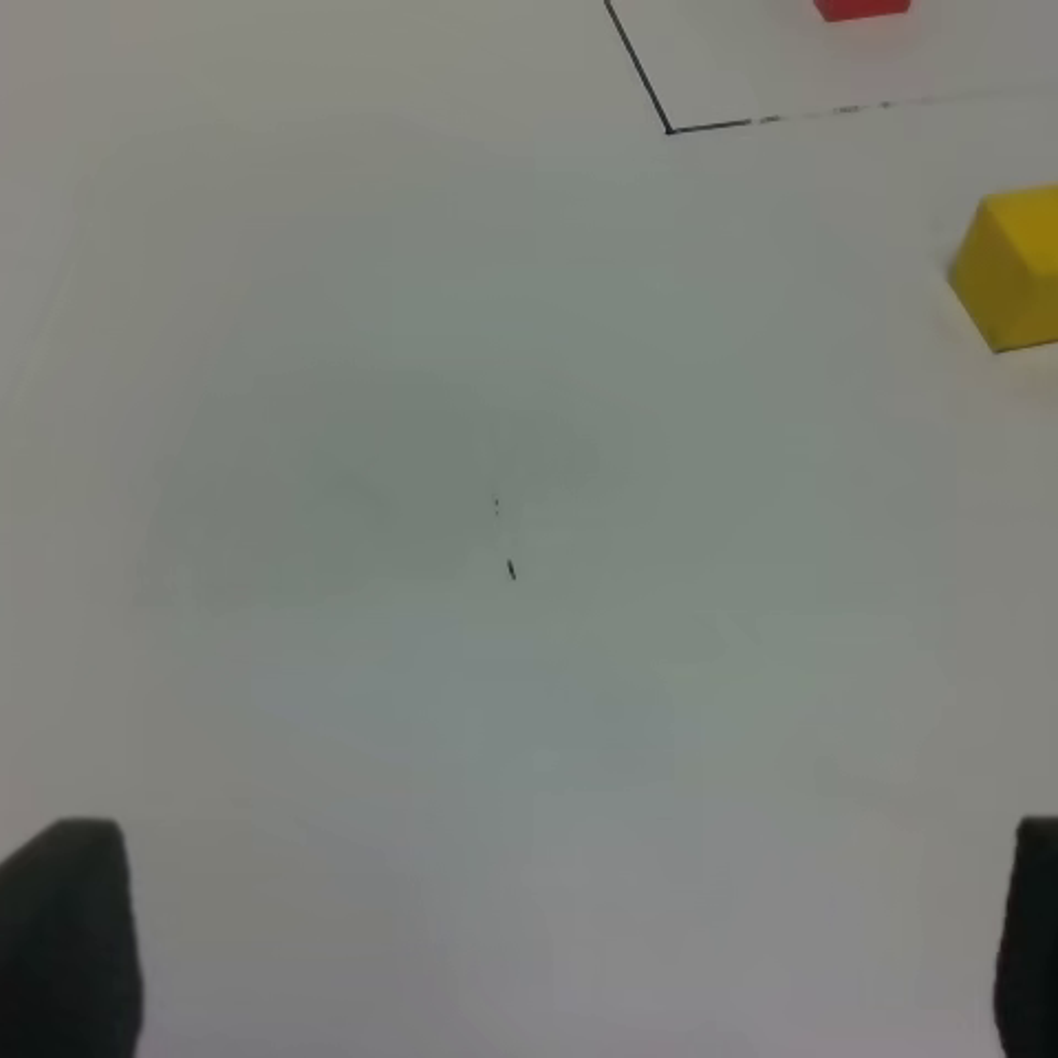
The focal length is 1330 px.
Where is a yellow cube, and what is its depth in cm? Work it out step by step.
Pixel: (1041, 265)
Endpoints: (1028, 190), (1055, 340)
Span in pixels = √((1055 - 1028)² + (340 - 190)²) = 152 px
True span ≈ 5.2 cm
Depth = focal length · true span / span in pixels = 1330 · 5.2 / 152 = 45.5 cm
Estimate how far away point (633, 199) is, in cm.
50.8
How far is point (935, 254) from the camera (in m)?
0.501
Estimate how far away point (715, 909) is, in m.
0.352
